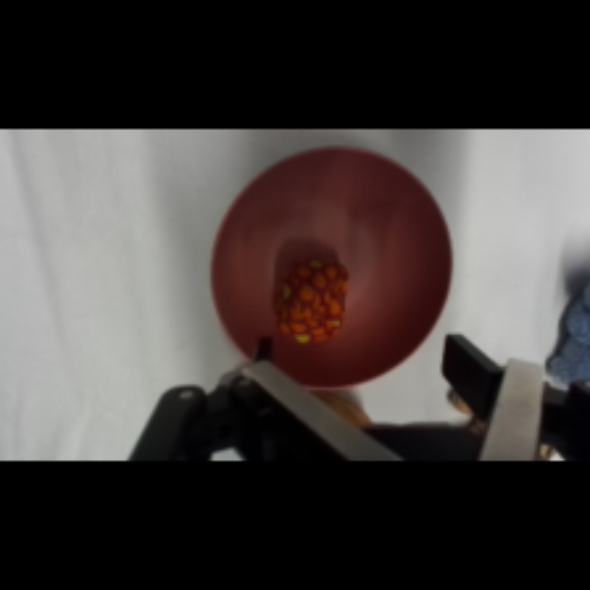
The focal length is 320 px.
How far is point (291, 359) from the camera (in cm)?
25.5
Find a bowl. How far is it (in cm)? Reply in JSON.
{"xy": [359, 209], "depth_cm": 26.1}
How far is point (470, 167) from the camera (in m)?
0.272
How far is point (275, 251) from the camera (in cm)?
26.8
